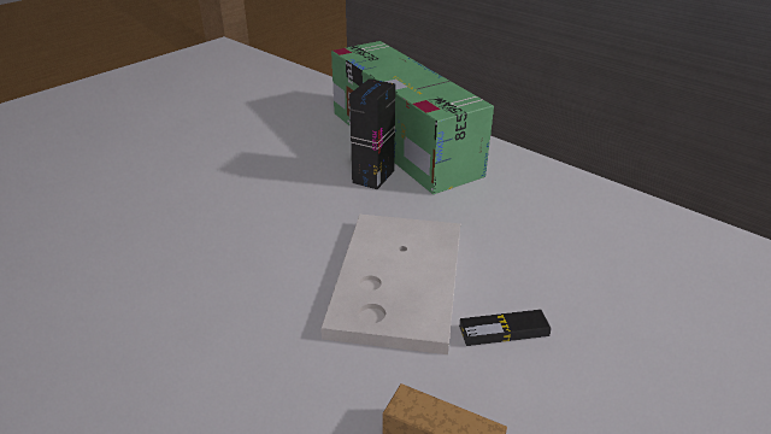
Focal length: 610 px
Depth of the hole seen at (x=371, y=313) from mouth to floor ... 0.4 centimetres
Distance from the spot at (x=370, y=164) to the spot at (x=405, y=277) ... 14.1 centimetres
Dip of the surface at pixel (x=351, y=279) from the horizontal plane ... 0°
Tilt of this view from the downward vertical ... 55°
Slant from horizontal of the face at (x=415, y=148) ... 90°
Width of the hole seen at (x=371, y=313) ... 1.9 centimetres
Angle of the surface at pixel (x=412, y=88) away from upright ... 90°
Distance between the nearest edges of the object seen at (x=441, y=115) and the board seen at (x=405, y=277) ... 5.5 centimetres
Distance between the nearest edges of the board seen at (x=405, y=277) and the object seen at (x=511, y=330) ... 0.6 centimetres
